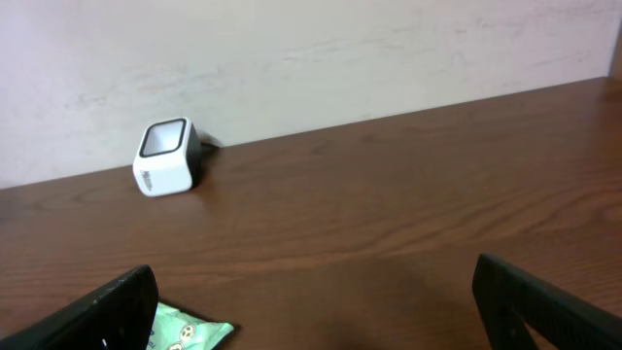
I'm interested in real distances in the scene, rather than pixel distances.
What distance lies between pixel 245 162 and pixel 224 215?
0.14m

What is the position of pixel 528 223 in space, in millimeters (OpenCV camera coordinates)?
(217, 49, 308)

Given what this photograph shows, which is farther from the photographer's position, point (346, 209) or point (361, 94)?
point (361, 94)

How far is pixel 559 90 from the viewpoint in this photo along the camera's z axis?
55.0 centimetres

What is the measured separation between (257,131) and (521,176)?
17.10 inches

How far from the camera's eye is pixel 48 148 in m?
0.62

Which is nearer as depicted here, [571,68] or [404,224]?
[404,224]

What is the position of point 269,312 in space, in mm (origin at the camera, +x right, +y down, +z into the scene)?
(-34, 124, 280)

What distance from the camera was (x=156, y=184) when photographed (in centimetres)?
48.9

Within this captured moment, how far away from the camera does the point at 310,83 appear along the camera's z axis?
0.57 metres

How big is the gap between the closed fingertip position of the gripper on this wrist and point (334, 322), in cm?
18.8

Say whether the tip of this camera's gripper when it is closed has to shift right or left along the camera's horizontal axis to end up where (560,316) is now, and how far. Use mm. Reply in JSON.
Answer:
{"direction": "right", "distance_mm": 52}

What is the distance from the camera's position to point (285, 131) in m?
0.61

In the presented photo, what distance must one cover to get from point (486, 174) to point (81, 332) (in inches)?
16.55

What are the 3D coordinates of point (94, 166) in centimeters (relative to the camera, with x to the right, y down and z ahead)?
(-44.0, -1.4, 64.4)

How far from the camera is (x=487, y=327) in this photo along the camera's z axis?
89mm

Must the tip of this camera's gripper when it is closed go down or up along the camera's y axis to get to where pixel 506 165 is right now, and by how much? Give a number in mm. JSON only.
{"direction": "up", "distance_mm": 45}

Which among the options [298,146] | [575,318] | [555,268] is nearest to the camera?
[575,318]

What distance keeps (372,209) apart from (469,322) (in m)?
0.16

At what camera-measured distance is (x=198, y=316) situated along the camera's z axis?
0.953ft

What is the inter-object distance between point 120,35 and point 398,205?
1.721 feet

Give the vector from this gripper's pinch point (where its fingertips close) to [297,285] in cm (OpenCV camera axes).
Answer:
(-1.0, 7.1, 20.4)

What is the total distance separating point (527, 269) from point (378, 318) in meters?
0.13

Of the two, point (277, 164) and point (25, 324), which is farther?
point (277, 164)

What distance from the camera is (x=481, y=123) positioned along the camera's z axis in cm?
50.0

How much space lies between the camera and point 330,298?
0.28 metres

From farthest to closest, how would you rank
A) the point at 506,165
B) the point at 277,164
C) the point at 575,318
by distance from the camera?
the point at 277,164
the point at 506,165
the point at 575,318
